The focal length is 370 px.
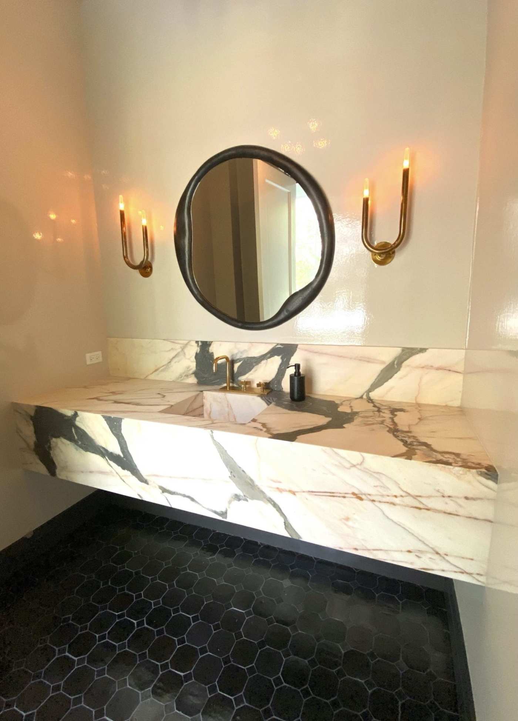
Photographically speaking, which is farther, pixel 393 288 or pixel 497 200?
pixel 393 288

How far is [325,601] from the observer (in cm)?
152

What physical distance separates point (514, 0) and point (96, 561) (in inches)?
100

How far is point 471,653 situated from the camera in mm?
1113

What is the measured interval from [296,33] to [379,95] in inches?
18.1

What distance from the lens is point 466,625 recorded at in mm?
1217

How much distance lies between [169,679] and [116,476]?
0.75 metres

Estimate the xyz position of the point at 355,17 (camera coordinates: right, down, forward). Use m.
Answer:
(0.37, -1.33, 1.42)

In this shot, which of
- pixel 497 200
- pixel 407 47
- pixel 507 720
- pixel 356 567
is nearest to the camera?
pixel 507 720

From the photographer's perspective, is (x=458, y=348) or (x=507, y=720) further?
(x=458, y=348)

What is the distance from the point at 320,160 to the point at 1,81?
1.46 m

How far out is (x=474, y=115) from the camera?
4.33 feet

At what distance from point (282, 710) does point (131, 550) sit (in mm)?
1031

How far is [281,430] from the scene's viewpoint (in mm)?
1312

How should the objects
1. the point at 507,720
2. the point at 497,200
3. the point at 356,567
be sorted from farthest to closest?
1. the point at 356,567
2. the point at 497,200
3. the point at 507,720

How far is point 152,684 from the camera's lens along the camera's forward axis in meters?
1.23

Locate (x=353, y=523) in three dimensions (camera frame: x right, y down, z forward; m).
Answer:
(0.31, 0.53, 1.19)

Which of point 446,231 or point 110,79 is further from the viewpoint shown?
point 110,79

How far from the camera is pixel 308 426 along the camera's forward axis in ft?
4.39

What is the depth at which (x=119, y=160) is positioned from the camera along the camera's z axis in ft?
6.61

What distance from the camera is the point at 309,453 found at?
1.18m

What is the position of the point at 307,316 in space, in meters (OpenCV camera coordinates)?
(0.23, -0.20, 1.70)

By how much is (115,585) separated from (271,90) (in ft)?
7.56
